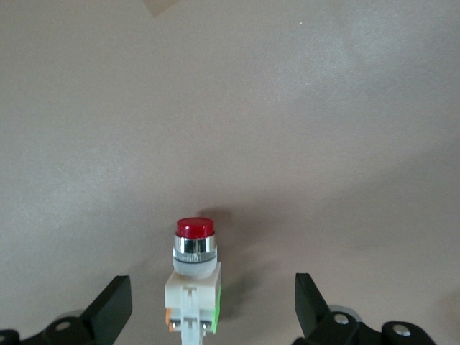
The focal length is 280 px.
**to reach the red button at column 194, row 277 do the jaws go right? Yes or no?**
No

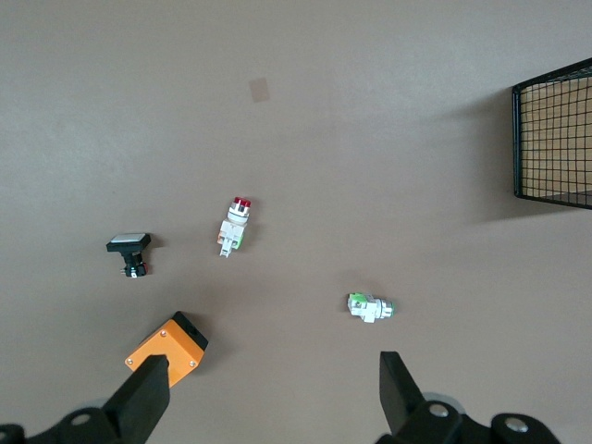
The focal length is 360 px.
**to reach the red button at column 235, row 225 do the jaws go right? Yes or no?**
No

